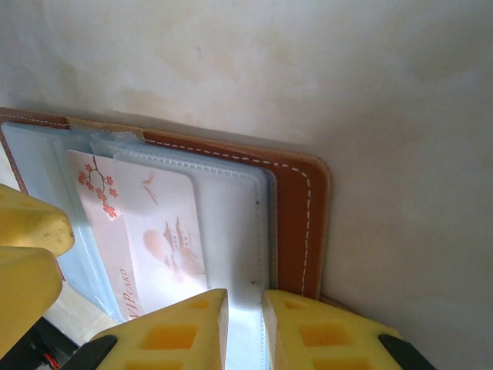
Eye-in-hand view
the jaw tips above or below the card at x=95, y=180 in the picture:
Below
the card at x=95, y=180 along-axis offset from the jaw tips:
0.031 m
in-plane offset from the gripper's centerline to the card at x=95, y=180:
Left: 0.055 m, then up: 0.028 m
